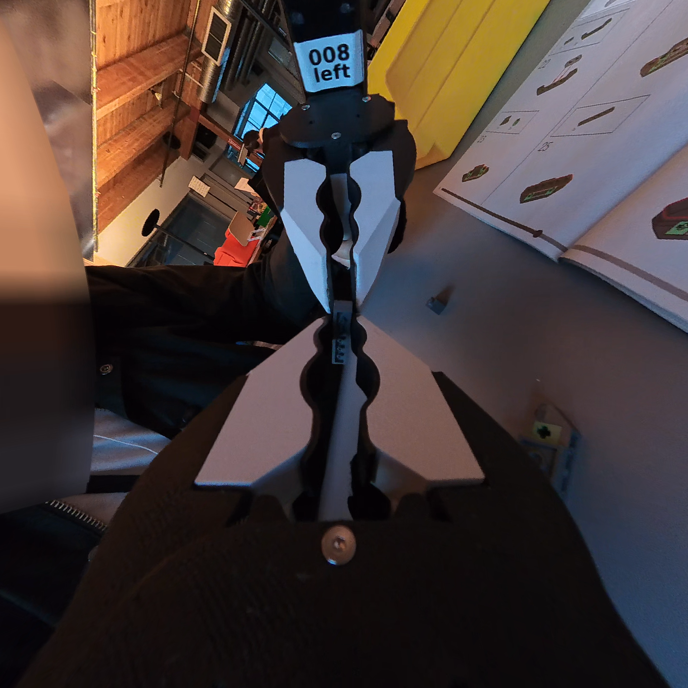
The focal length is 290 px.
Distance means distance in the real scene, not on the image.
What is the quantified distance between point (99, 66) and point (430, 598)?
20.214 ft

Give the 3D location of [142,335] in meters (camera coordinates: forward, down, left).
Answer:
(0.333, -0.009, 0.232)

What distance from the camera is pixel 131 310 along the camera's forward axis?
0.34 m

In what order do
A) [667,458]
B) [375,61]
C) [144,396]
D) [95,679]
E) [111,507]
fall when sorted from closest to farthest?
[95,679] → [667,458] → [111,507] → [144,396] → [375,61]

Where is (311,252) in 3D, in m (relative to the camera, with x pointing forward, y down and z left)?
(0.142, -0.045, 0.016)

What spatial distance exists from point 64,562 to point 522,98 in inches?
21.17

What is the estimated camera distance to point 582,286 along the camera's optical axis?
0.14 m

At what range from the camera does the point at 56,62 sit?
7.674ft

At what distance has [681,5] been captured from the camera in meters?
0.16

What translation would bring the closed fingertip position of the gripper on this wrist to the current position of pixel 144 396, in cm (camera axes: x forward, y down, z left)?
(15.9, 7.0, 21.4)

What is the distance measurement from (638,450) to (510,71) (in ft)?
1.21

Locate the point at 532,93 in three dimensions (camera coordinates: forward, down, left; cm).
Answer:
(23.9, -20.7, -15.6)

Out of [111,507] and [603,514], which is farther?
[111,507]

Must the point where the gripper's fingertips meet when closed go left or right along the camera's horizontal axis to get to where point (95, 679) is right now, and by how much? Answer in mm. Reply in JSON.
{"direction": "left", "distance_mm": 31}

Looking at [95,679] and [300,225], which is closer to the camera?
[95,679]

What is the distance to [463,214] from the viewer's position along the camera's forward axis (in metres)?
0.24

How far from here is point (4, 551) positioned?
21.7 centimetres

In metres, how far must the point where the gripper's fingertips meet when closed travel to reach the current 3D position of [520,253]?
0.12

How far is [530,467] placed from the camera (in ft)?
0.22

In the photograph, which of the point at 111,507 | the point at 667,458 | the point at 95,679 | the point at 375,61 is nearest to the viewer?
the point at 95,679

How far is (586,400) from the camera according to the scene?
11.5 centimetres

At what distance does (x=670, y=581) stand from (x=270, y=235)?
2.89 meters

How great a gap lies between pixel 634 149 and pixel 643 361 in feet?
0.36

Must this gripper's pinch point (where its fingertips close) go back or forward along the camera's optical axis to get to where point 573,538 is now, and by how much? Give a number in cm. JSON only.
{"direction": "back", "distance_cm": 9.9}

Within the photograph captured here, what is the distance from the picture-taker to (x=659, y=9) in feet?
0.56

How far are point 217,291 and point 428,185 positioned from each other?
12.16 inches

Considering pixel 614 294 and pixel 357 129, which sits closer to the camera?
pixel 614 294
